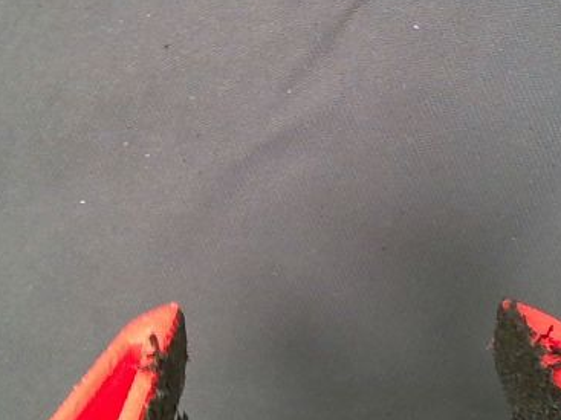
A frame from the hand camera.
### What distance separates pixel (x=304, y=9) from pixel (x=421, y=177)?
(A) 3 centimetres (B) 25 centimetres (C) 5 centimetres (D) 12 centimetres
(C) 5 centimetres

### For this image, is pixel (x=298, y=179) less than 8 centimetres away from the camera?
(A) Yes (B) No
(B) No

### How far away from the viewer does pixel (x=421, y=177) sit?
(A) 16 centimetres (B) 10 centimetres (C) 25 centimetres (D) 38 centimetres
(A) 16 centimetres

### Give me the range from the camera to pixel (x=51, y=301).
(A) 12 centimetres (B) 17 centimetres
(B) 17 centimetres

### What's the camera's distance to pixel (x=225, y=272)?
(A) 8 centimetres (B) 17 centimetres (C) 4 centimetres
(B) 17 centimetres

### Straight-line distance, pixel (x=298, y=179) to pixel (x=225, y=272)?
(A) 7 centimetres (B) 3 centimetres
(B) 3 centimetres

### What's the camera depth reading for pixel (x=361, y=283)?
(A) 12 centimetres (B) 16 centimetres
(B) 16 centimetres

### Need depth of pixel (x=304, y=9) from the camera.
(A) 4 centimetres (B) 31 centimetres (C) 15 centimetres (D) 7 centimetres
(C) 15 centimetres

